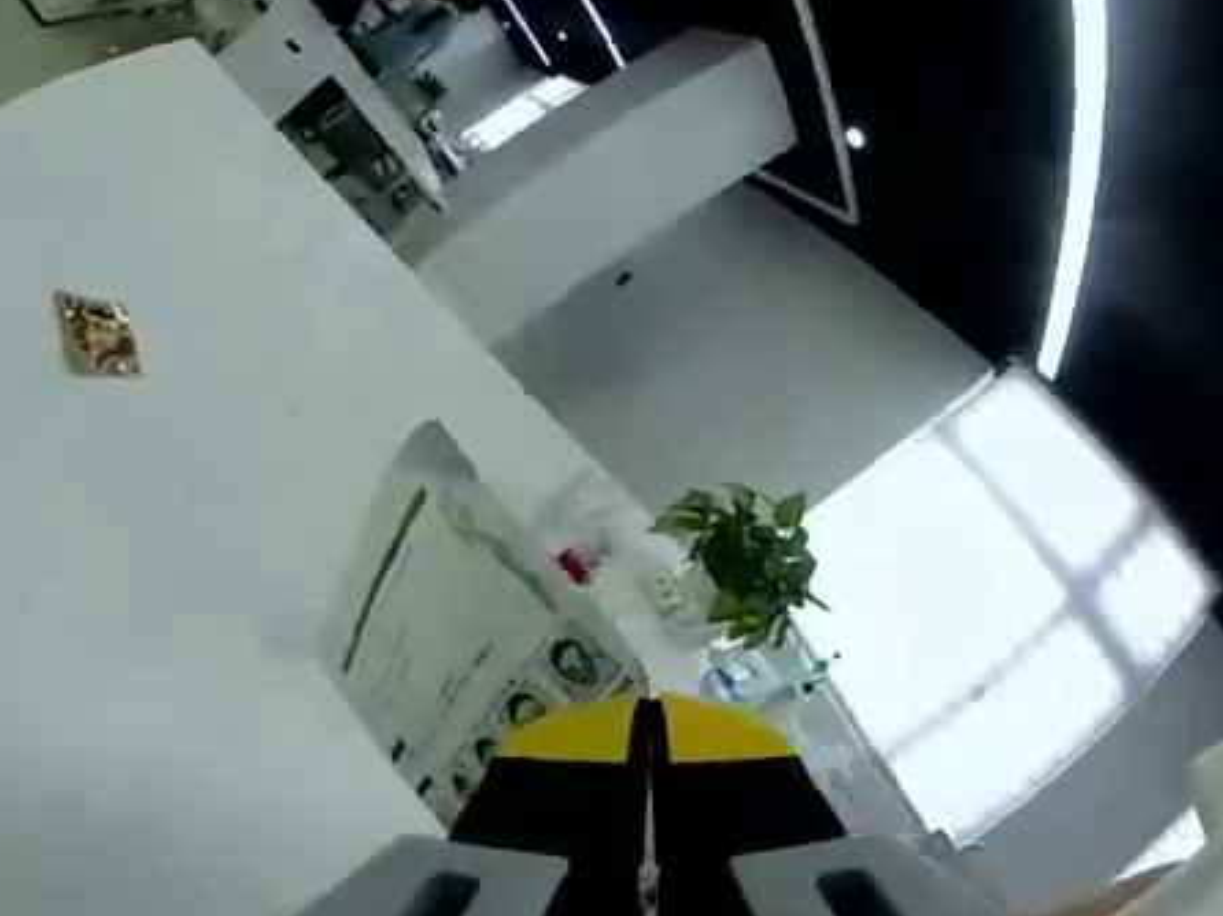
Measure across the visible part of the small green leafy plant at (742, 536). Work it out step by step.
True span ≈ 30.1 cm
Edge pixels: (717, 494), (790, 613)
Apparent span = √((790 − 717)² + (613 − 494)²) = 140 px
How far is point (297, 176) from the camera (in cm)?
70.6
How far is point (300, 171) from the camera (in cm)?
72.5
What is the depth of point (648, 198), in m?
2.798
